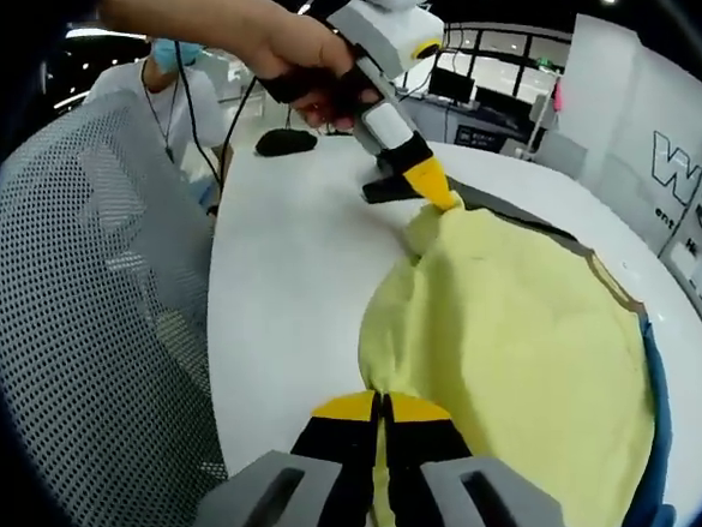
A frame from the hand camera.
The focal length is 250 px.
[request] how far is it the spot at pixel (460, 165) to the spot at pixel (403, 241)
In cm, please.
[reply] 31.8 centimeters
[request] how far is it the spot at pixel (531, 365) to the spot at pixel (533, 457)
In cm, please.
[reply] 6.5 centimeters
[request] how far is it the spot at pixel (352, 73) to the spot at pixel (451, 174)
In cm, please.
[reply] 28.8 centimeters
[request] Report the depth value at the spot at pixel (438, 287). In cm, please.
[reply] 15.0 centimeters
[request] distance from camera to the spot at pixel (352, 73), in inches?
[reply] 5.3 inches
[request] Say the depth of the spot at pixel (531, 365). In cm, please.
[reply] 12.8 centimeters
